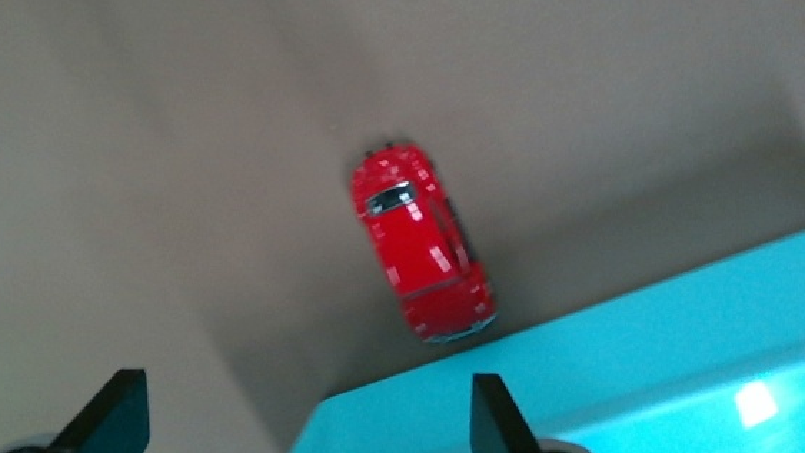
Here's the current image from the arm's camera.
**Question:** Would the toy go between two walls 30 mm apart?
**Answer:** no

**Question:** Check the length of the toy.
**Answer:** 95 mm

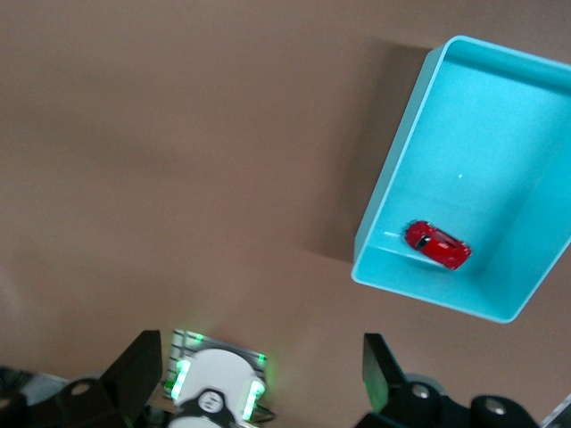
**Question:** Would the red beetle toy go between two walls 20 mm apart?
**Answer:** no

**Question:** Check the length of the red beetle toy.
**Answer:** 95 mm

